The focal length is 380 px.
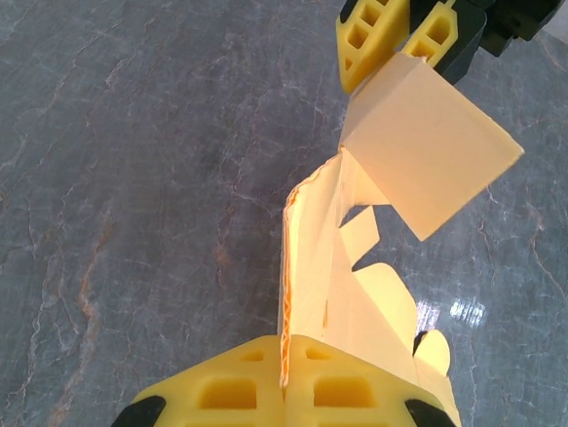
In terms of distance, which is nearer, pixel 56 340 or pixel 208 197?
pixel 56 340

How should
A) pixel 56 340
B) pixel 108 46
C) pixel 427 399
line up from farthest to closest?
pixel 108 46 > pixel 56 340 > pixel 427 399

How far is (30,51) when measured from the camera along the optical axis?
36.9 centimetres

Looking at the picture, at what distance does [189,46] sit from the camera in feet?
1.363

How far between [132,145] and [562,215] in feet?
1.579

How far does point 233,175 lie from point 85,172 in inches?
5.21

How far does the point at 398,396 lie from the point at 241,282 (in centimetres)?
27.7

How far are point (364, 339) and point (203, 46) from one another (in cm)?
34.4

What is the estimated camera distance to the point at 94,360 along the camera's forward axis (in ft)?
0.938

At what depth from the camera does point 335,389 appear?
7.2 centimetres

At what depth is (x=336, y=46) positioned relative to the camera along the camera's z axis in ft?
1.531

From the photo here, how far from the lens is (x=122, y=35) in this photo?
401 mm

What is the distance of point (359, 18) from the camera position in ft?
0.679

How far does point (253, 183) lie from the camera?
0.372m

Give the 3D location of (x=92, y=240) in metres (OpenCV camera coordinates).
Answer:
(-0.161, 0.022, 0.318)

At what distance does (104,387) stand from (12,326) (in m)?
0.083

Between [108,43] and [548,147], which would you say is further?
[548,147]

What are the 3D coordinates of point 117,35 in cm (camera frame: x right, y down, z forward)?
(-17.6, -18.8, 39.9)

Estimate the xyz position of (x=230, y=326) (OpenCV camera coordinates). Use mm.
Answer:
(-45, 94, 318)

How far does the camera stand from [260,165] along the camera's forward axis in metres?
0.381

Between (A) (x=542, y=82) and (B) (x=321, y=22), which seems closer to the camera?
(B) (x=321, y=22)

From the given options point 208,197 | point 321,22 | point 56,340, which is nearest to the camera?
point 56,340

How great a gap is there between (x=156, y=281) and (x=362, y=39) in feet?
0.784
